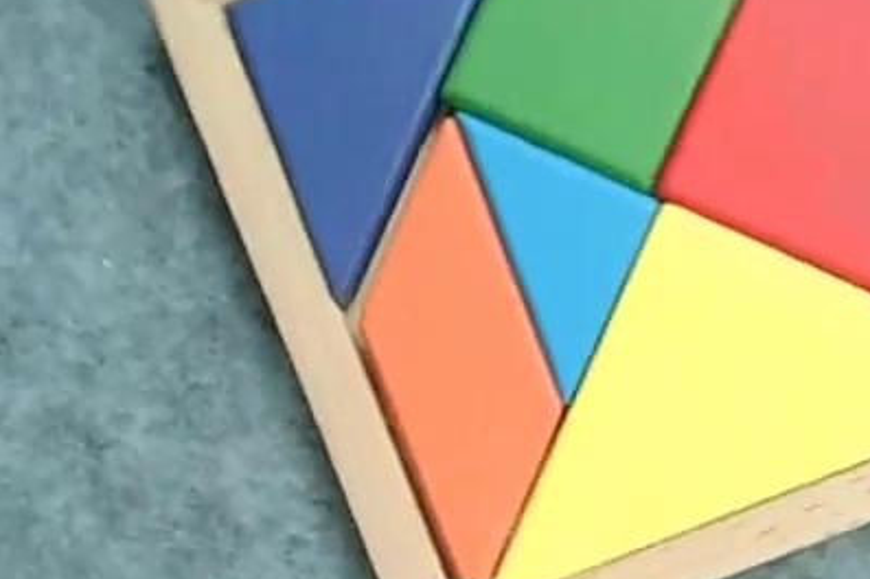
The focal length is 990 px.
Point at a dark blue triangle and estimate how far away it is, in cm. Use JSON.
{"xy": [349, 75], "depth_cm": 15.1}
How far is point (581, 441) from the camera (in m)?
0.154
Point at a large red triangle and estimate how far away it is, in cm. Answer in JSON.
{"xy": [853, 141], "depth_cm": 15.0}
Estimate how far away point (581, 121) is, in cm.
15.0
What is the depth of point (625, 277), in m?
0.153
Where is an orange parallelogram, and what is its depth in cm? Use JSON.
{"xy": [461, 371], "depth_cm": 15.4}
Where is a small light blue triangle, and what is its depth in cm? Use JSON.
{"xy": [568, 262], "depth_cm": 15.2}
